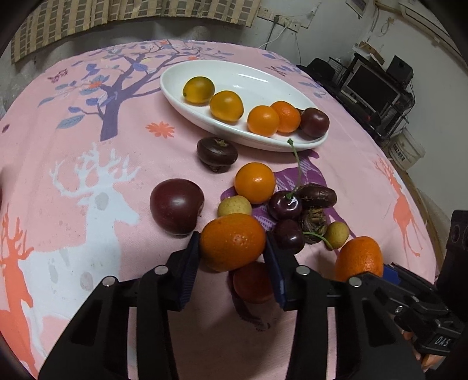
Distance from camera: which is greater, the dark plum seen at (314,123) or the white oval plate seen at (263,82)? the white oval plate
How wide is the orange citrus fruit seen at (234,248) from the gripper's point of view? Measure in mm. 41 mm
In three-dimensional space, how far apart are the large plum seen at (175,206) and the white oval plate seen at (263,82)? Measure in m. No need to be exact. 0.32 m
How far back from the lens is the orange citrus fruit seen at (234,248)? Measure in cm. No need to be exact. 10 cm
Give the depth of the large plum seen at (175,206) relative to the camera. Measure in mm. 107 mm
